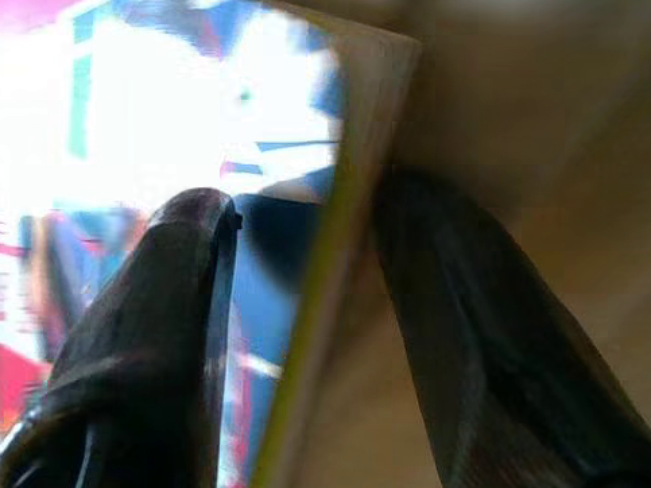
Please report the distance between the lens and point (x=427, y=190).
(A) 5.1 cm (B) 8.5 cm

(B)

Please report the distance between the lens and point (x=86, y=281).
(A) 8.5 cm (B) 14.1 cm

(B)

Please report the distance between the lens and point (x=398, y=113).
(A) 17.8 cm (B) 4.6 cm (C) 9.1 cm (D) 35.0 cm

(C)

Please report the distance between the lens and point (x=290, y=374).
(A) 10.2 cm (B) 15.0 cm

(A)

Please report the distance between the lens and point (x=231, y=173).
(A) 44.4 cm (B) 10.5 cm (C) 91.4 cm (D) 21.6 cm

(B)

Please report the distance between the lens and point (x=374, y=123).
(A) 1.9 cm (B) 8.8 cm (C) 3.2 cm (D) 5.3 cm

(B)

